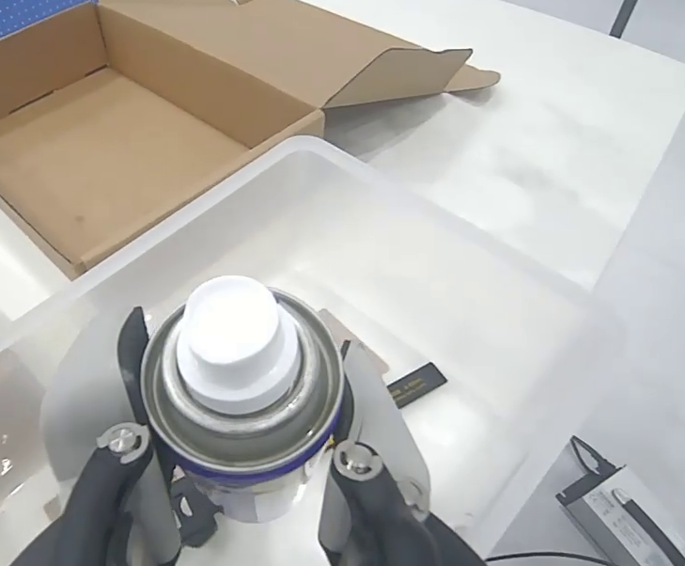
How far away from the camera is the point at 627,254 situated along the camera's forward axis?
145.4 cm

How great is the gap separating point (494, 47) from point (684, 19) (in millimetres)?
2736

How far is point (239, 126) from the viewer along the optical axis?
41.8 cm

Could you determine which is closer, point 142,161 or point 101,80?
point 142,161

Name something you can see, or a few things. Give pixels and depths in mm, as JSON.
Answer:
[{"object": "spray can", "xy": [234, 360], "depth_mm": 86}]

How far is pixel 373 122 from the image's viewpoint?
0.47 meters

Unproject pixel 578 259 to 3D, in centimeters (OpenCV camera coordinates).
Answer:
(17.3, -1.6, 37.9)

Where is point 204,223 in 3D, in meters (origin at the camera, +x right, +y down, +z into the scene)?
(-0.072, -0.032, 0.236)

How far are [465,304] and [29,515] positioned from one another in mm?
276

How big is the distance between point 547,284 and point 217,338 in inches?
7.62

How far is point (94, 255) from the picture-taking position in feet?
0.80

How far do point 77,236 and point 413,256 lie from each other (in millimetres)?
260

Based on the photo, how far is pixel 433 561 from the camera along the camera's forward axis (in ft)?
0.24

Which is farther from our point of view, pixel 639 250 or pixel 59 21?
pixel 639 250

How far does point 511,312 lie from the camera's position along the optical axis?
0.26 m

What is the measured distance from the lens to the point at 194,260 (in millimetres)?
244

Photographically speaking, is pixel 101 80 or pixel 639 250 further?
pixel 639 250

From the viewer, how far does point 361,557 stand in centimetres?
7.8
